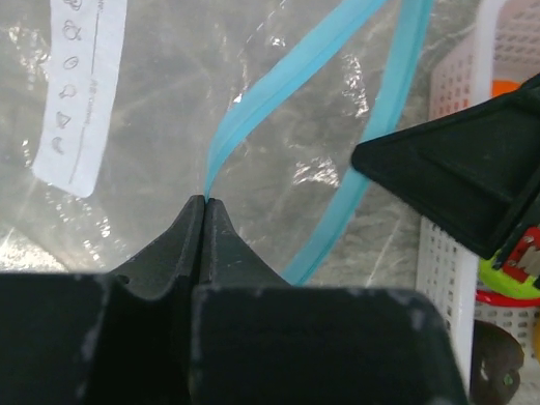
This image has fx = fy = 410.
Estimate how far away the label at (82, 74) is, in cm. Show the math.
Physical size ≈ 5.4 cm
Opposite edges: (47, 71), (117, 78)
Size in the image = √((117 - 47)² + (78 - 71)²) = 70 px
Depth = focal length · physical size / size in the image = 410 · 5.4 / 70 = 31.6 cm
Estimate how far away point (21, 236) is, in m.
0.314
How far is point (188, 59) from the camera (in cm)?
33.2
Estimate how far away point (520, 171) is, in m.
0.157
